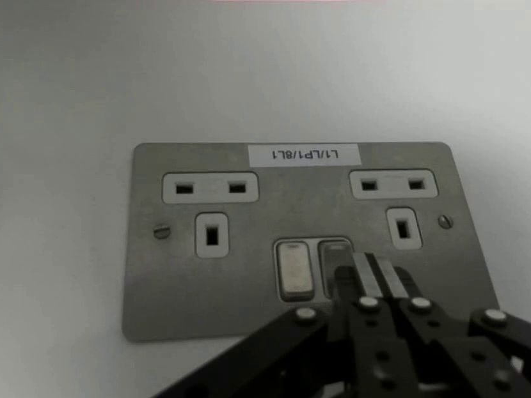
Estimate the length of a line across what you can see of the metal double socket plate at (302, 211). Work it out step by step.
Real span ≈ 14.7 cm
Edges: (126, 242), (478, 241)
Apparent span = sqrt((478 - 126)^2 + (242 - 241)^2) = 352 px
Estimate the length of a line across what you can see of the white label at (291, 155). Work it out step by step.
Real span ≈ 5.1 cm
Edges: (249, 156), (359, 154)
Apparent span = sqrt((359 - 249)^2 + (156 - 154)^2) = 110 px
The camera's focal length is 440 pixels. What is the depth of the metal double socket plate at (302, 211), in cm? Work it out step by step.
Distance from the camera = focal length * real span / apparent span = 440 * 14.7 / 352 = 18.4 cm
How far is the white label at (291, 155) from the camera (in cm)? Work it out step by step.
Distance from the camera = focal length * real span / apparent span = 440 * 5.1 / 110 = 20.4 cm
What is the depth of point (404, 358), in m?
0.095
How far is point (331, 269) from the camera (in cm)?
17.6
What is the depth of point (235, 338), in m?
0.162
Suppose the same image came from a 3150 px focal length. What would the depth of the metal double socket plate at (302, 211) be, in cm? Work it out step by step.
Distance from the camera = focal length * real span / apparent span = 3150 * 14.7 / 352 = 131.5 cm
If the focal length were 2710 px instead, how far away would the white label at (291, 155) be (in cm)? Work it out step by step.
Distance from the camera = focal length * real span / apparent span = 2710 * 5.1 / 110 = 125.6 cm
